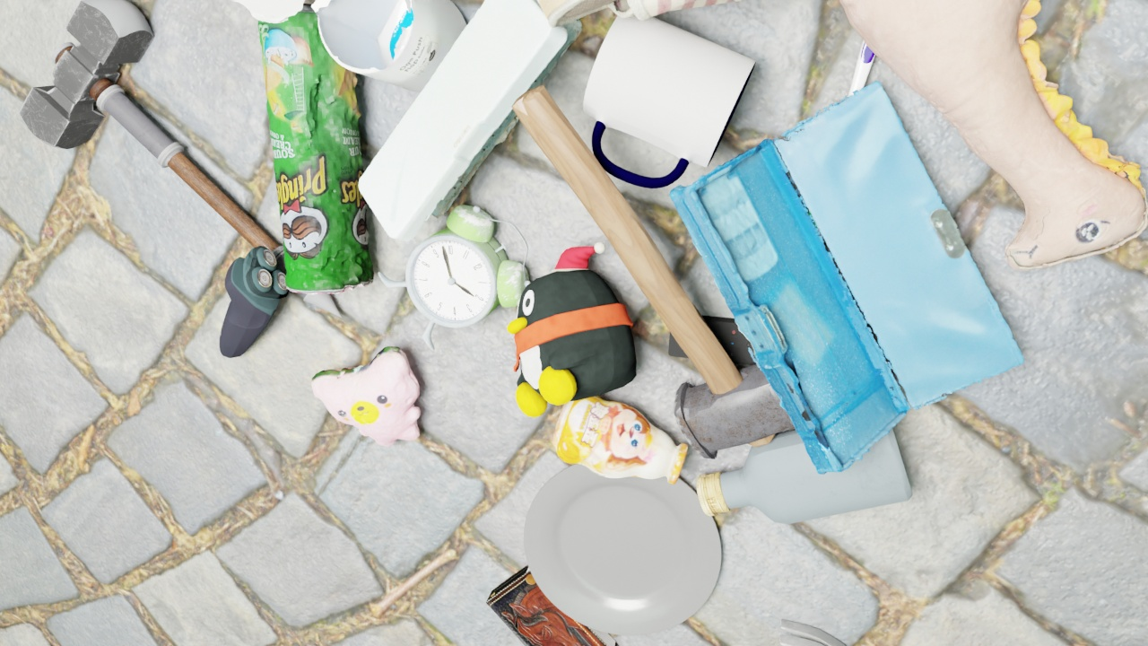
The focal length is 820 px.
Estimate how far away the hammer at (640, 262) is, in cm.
59.9
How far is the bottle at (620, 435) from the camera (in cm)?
68.6
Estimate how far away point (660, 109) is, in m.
0.540
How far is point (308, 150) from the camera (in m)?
0.627
